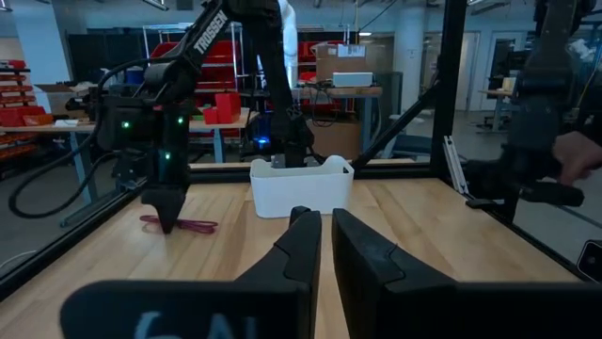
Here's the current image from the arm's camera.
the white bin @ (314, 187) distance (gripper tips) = 44.6 centimetres
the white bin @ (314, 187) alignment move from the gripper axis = 0.9 centimetres right, then 16.0 centimetres down
